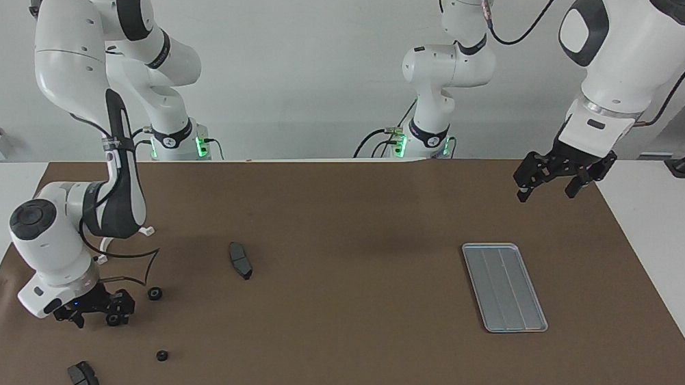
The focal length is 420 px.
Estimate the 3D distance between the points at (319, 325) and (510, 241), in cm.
54.9
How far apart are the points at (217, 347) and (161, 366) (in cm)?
11.9
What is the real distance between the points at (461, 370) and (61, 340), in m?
0.859
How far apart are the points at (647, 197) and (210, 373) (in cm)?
127.9
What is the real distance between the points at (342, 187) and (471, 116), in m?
1.065
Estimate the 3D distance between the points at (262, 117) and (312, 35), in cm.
42.6
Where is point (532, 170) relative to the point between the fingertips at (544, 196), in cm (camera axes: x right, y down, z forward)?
-6.4, -3.4, -7.7
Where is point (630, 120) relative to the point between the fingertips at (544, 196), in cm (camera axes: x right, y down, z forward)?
0.7, -8.3, -19.2
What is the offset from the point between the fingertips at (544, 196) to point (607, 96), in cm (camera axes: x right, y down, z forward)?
-2.8, -11.3, -19.7
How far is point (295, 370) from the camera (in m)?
0.880
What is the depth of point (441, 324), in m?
0.949
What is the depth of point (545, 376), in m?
0.882
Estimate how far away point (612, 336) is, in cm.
94.3
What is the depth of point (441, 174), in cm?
121.2
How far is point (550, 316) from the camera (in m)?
0.965
